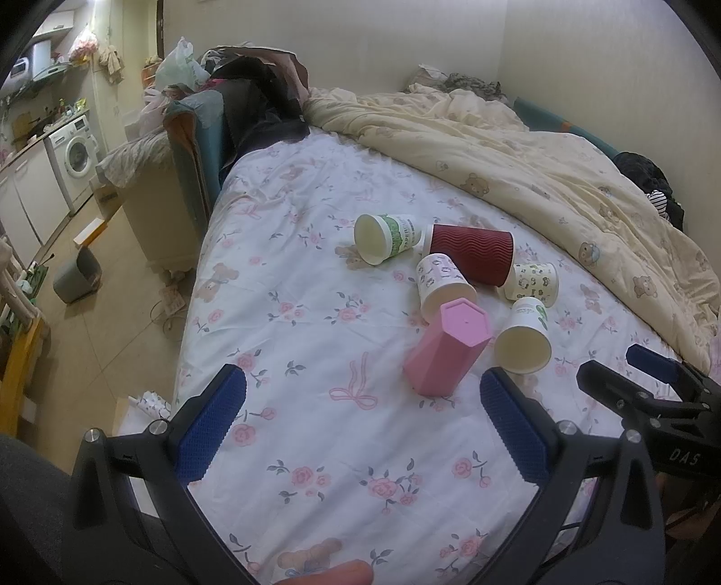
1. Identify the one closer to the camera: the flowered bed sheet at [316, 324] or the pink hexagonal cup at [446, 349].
Should be the pink hexagonal cup.
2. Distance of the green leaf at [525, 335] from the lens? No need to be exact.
Looks like 26 centimetres.
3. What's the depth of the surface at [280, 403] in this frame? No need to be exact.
23 centimetres from the camera.
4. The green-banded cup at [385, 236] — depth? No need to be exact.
Around 36 centimetres.
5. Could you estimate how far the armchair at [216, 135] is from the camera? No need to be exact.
Roughly 45 centimetres from the viewpoint.
